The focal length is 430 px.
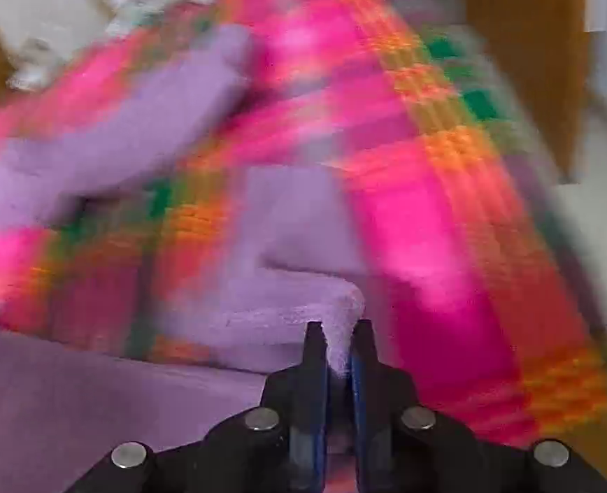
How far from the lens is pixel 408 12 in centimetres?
32.9

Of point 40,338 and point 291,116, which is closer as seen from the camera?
point 40,338

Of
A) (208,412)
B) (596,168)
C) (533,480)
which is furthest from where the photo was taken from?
(596,168)

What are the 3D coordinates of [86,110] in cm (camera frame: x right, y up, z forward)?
(-24.5, 14.7, 41.9)

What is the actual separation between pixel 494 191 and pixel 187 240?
0.16 m

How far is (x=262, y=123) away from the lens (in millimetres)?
277

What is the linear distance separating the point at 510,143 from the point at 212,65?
0.22 meters

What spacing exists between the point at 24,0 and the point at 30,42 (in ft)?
0.58

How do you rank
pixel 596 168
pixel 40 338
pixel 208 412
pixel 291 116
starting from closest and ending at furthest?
pixel 208 412 < pixel 40 338 < pixel 291 116 < pixel 596 168

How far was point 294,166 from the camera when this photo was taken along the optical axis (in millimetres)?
235

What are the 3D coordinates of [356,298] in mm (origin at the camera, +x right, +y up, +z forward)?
(18, -18, 148)

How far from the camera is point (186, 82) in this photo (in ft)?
1.01

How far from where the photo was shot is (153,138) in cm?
28.7

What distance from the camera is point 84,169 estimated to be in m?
0.29

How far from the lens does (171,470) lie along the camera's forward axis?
7.3 centimetres

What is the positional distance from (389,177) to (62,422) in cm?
20.5

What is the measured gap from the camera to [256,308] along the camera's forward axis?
169 mm

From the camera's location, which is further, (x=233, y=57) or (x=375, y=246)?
(x=233, y=57)

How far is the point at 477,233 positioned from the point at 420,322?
0.05 meters

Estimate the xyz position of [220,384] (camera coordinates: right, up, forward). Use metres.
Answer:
(-0.033, -0.054, 0.159)

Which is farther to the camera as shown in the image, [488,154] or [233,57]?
[233,57]

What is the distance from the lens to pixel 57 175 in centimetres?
29.7

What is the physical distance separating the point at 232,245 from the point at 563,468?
0.584 feet
